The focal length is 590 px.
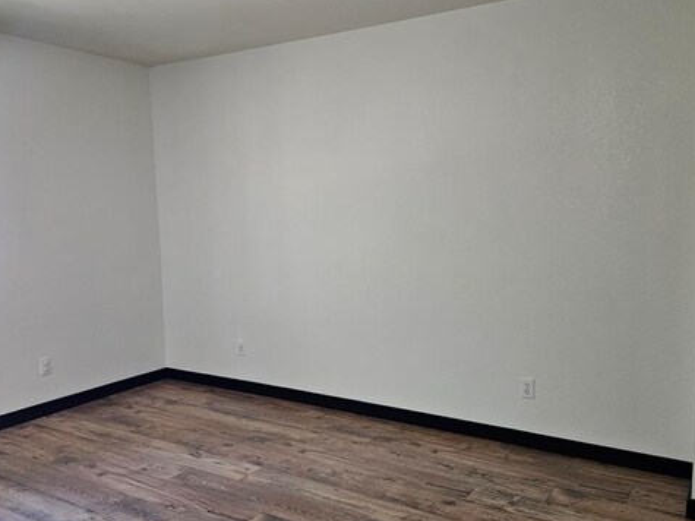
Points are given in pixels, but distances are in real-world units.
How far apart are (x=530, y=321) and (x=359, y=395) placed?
127cm

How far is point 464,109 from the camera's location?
11.1 ft

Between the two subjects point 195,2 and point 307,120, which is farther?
point 307,120

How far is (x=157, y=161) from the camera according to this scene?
15.3 ft

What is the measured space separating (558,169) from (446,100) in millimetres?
748

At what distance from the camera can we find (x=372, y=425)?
147 inches

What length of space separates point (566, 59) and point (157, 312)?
11.3 ft

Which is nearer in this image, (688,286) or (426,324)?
(688,286)

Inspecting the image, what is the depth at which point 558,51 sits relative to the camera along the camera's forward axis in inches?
122

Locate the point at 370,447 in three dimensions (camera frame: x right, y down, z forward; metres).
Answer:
(0.13, 1.07, 3.39)

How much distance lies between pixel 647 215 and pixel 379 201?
4.88 ft

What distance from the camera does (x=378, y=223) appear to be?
3.72 m

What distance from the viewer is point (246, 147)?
166 inches

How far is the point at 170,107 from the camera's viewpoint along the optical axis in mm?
4542

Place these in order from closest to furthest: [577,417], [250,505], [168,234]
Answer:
[250,505], [577,417], [168,234]

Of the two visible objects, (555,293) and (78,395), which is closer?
(555,293)

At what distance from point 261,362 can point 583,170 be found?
254cm

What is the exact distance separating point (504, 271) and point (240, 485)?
1.81m

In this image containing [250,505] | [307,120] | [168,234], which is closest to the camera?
[250,505]

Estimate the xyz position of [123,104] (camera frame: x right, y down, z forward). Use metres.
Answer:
(-1.66, -1.16, 4.41)

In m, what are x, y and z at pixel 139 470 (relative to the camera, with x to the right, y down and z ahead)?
(-1.10, 1.11, 3.09)

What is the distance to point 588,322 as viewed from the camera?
10.2ft

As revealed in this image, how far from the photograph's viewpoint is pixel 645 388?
2.99 m
